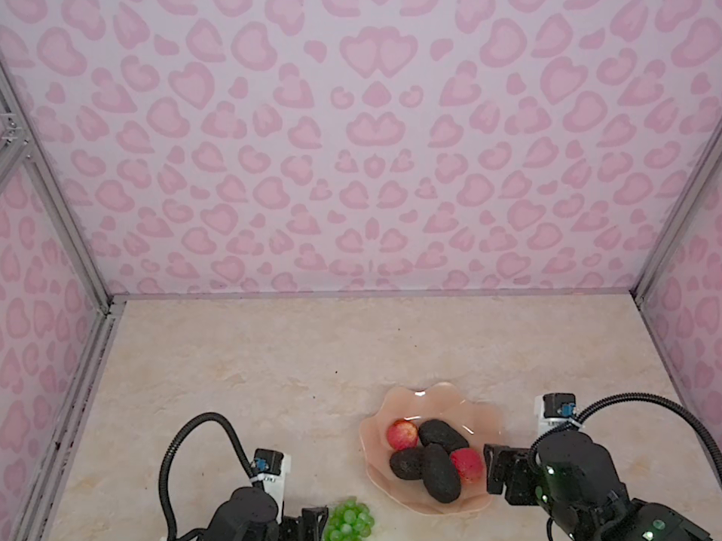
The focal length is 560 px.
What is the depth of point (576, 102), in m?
0.951
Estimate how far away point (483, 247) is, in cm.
118.0
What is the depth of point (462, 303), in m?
1.227
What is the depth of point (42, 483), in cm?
100.8
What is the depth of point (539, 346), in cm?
114.4
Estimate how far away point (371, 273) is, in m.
1.226
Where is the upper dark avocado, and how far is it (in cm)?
(406, 463), 91.6 cm
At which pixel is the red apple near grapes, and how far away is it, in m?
(402, 433), 0.946 m
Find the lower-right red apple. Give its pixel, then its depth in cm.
(469, 466), 90.0 cm
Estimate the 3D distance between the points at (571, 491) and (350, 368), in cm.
58.3
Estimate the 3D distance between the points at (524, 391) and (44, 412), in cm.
91.1
